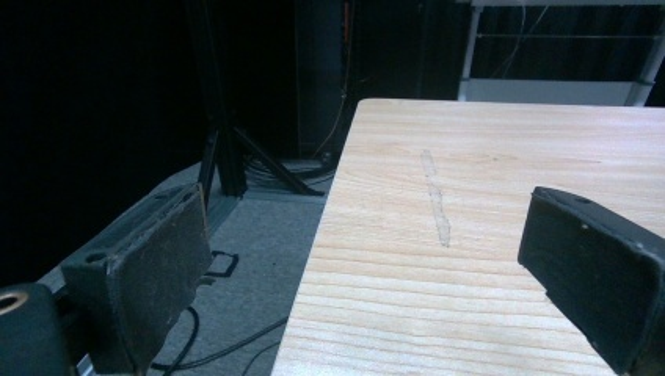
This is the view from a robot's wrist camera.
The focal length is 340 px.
Query: Pixel (352, 213) from pixel (113, 166), distance? Give it in metres. Number only.
Result: 1.11
Query: how far pixel (369, 44) from pixel (251, 179)
Give it in metres. Number only.
Result: 0.77
Query: Quick one: pixel (664, 187) or pixel (251, 179), which is farther out from the camera?
Result: pixel (251, 179)
